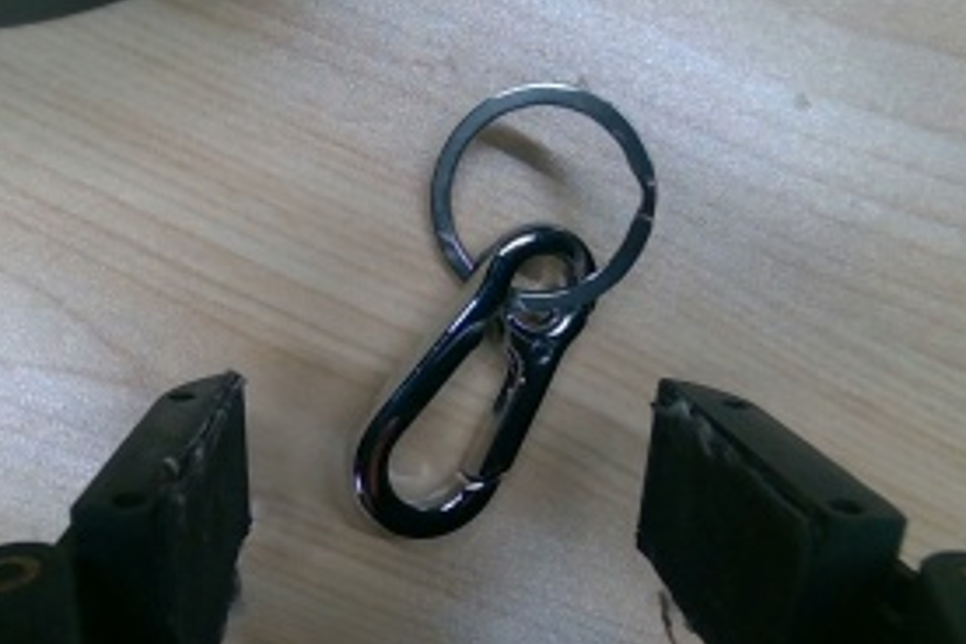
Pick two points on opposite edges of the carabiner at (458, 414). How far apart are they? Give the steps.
True size ≈ 5.0 cm
Edge pixels: (388, 526), (570, 235)
Size in pixels = √((570 − 388)² + (526 − 235)²) = 343 px
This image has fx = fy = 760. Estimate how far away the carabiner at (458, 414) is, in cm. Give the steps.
Distance = focal length × true size / size in pixels = 760 × 5.0 / 343 = 11.1 cm
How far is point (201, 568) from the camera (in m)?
0.076
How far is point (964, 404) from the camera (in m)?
0.119
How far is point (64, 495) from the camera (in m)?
0.112
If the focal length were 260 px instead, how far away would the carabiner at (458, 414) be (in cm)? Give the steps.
Distance = focal length × true size / size in pixels = 260 × 5.0 / 343 = 3.8 cm
